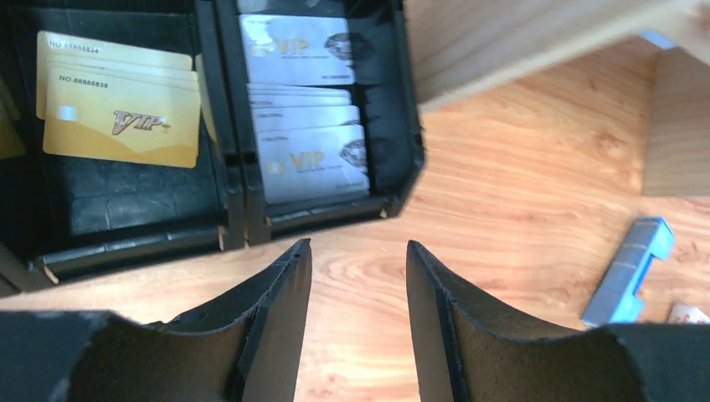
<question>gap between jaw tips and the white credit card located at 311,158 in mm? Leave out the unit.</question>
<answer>151</answer>
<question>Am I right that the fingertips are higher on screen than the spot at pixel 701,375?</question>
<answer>yes</answer>
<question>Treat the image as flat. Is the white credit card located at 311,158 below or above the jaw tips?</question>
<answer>above</answer>
